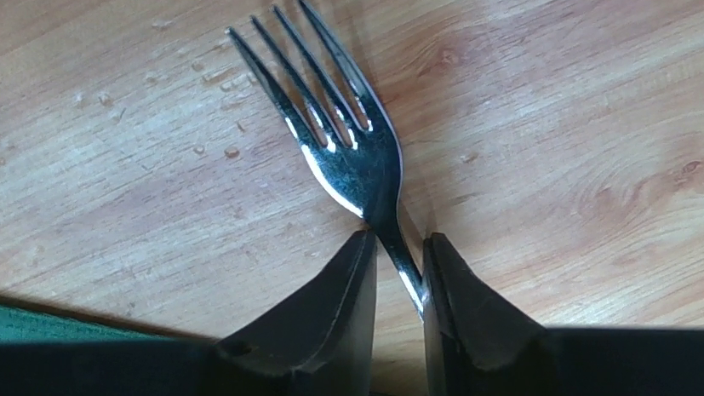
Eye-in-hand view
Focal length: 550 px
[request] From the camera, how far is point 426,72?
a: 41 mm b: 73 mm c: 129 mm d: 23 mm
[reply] c: 129 mm
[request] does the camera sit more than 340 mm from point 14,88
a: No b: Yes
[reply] a: No
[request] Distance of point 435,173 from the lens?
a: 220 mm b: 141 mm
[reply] b: 141 mm
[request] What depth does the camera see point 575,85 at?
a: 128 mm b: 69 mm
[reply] a: 128 mm
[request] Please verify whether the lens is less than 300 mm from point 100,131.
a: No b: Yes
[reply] b: Yes
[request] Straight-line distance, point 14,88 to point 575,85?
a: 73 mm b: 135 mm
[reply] b: 135 mm
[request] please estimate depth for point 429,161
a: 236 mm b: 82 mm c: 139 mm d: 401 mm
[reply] c: 139 mm
